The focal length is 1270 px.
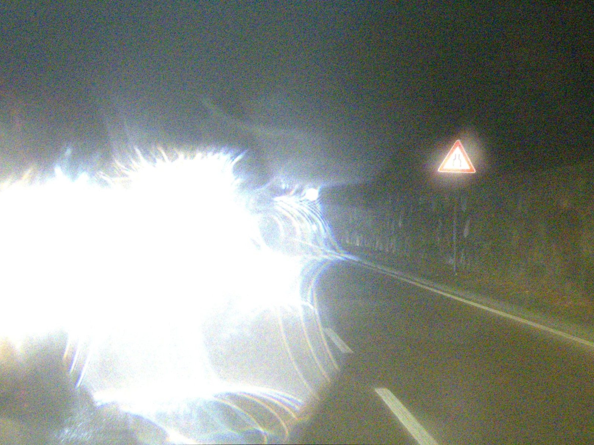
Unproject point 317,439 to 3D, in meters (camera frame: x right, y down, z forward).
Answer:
(0.14, 1.48, 8.73)

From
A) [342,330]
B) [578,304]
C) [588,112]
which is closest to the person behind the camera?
[342,330]

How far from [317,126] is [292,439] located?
5894cm

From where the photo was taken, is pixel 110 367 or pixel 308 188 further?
pixel 308 188

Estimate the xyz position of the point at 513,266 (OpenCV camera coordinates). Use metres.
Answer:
(4.26, 0.86, 25.14)

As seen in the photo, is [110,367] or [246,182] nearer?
[110,367]

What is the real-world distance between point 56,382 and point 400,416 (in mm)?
3492

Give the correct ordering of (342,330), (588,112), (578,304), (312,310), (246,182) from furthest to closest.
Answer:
(246,182)
(588,112)
(312,310)
(578,304)
(342,330)

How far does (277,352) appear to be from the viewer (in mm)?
14030

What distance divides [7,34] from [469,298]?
14.1 m

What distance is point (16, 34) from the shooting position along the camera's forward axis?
34.4 ft

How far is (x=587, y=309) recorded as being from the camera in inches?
732

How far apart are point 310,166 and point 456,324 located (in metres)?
39.1

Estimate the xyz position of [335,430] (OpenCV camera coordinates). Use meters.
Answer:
(0.27, 1.47, 9.09)

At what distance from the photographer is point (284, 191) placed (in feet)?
221

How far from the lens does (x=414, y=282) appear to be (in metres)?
28.7

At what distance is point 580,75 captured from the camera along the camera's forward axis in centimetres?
3324

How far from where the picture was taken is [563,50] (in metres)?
34.0

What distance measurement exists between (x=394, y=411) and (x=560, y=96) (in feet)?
83.5

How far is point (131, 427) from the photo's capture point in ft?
30.6

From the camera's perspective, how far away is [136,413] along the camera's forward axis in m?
9.73

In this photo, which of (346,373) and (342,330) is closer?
(346,373)

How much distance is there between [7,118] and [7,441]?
3.00 metres
